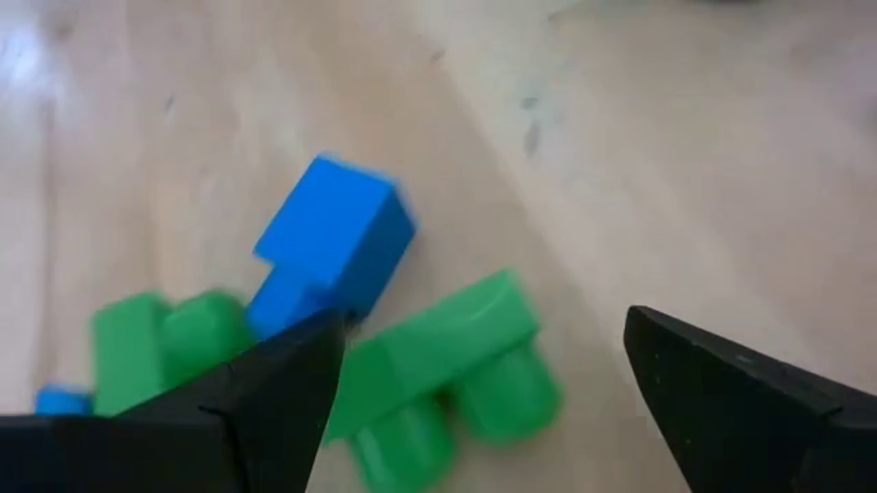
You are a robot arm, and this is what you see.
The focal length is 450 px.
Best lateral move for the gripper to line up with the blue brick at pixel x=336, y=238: left.
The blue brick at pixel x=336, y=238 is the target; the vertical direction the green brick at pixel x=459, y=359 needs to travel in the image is up.
